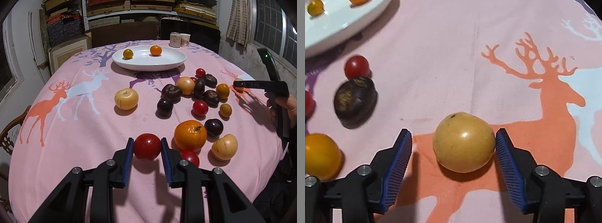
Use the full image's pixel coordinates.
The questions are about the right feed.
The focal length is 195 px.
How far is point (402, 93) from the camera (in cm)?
17.7
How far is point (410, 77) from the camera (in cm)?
19.0
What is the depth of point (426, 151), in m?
0.138
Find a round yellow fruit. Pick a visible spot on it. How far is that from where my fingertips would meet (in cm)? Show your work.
Where the fingertips would meet: at (456, 137), depth: about 12.9 cm
Round yellow fruit: at (464, 147), depth: about 10.6 cm
Ahead = object depth - fingertip depth = 10.6 - 12.9 = -2.3 cm
Right of the fingertips: about 0.5 cm
Down from the fingertips: about -0.1 cm
Straight-line distance = sqrt(ahead^2 + right^2 + down^2) = sqrt((-2.3)^2 + 0.5^2 + (-0.1)^2) = 2.4 cm
